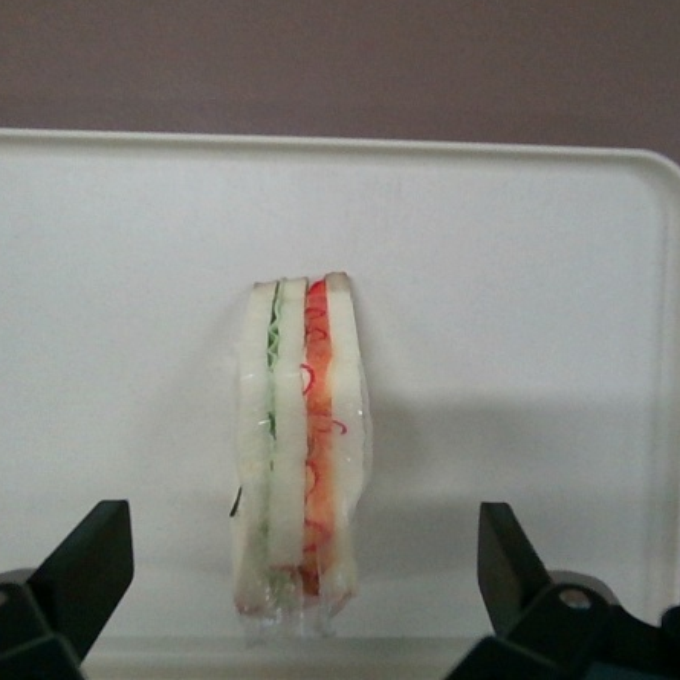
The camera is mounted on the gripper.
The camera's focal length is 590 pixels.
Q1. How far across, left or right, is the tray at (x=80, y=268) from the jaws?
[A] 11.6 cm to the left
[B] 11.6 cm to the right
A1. A

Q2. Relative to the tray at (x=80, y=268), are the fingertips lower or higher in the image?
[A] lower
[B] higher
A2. A

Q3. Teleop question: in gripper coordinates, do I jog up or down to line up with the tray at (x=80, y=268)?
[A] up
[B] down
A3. A

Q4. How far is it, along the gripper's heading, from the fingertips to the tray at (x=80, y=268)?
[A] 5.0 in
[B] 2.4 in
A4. A

